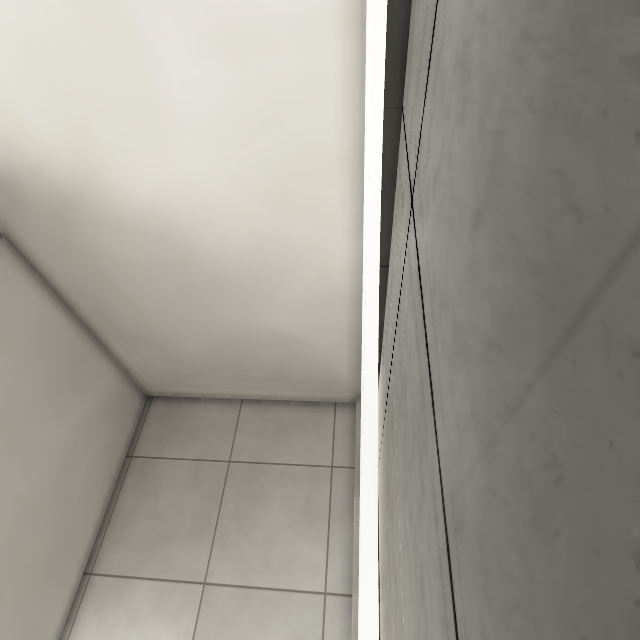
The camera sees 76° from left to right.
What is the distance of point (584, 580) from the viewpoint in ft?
0.301

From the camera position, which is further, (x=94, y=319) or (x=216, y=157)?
(x=94, y=319)

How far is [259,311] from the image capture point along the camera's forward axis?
927mm

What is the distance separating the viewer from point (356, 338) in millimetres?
985

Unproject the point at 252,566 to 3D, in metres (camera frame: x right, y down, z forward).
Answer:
(-0.169, 0.618, 1.018)

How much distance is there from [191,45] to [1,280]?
603 mm

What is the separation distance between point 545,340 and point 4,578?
43.35 inches

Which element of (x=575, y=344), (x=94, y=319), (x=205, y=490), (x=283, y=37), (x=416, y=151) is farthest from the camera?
(x=205, y=490)

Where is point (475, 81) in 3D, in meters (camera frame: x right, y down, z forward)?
(0.072, -0.110, 0.187)

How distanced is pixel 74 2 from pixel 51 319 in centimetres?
66.0

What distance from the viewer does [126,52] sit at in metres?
0.515

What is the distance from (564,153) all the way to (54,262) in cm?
96.6

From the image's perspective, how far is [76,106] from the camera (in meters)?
0.576

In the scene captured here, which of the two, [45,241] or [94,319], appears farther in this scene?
[94,319]

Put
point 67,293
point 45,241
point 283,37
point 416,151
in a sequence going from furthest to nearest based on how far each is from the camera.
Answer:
point 67,293 → point 45,241 → point 283,37 → point 416,151

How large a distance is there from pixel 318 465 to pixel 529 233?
1.126 m

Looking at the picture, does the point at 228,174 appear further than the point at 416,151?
Yes

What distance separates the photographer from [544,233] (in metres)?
0.114

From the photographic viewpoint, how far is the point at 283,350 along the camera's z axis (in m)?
1.053

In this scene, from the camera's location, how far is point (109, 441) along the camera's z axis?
113.7cm

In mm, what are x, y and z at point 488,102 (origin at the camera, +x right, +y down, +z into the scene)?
(70, -90, 167)

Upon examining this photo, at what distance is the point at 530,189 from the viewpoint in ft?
0.407

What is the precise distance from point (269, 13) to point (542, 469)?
1.800ft
